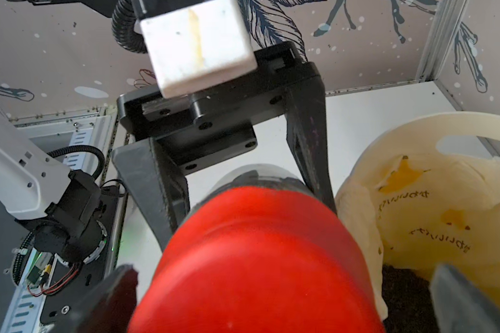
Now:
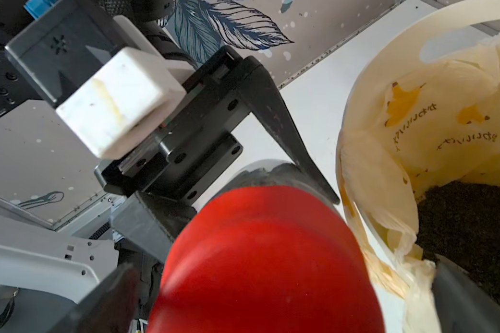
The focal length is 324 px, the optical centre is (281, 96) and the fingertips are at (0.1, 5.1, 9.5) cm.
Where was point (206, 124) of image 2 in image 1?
[243, 106]
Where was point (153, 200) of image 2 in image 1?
[160, 154]
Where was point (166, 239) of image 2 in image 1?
[161, 199]
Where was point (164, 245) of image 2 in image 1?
[156, 205]
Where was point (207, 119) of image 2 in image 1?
[247, 102]
